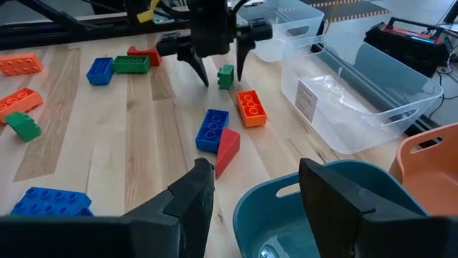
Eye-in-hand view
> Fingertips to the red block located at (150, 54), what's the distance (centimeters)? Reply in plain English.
The red block located at (150, 54) is located 43.5 centimeters from the end effector's fingertips.
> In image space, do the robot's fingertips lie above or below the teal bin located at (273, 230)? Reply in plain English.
In the 2D image, the robot's fingertips are above the teal bin located at (273, 230).
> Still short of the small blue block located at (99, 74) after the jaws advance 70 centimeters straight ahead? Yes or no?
No
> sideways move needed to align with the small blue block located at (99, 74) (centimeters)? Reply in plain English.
The horizontal offset in the image from the tool tip to the small blue block located at (99, 74) is 25.2 centimeters to the left.
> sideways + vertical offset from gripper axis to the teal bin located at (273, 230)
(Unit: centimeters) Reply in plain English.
To line the gripper up with the teal bin located at (273, 230) in its own frame, it should move 2.9 centimeters to the right and 12.1 centimeters down.
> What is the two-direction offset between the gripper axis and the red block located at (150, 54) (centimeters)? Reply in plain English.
The in-plane displacement from the gripper axis to the red block located at (150, 54) amounts to 17.8 centimeters to the left and 3.5 centimeters up.
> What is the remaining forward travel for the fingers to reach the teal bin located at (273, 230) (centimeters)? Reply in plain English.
In the gripper's forward direction, the gap from the tips to the teal bin located at (273, 230) measures 9.0 centimeters.
